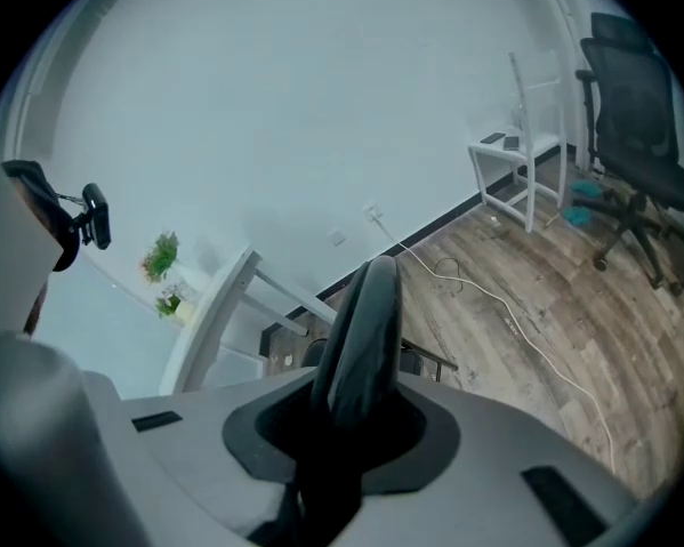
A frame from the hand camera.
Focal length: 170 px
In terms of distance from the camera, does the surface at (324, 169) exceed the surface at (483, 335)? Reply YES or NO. YES
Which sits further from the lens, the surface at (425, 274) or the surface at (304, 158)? the surface at (425, 274)
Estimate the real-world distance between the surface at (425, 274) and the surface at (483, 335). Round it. around 0.45 metres
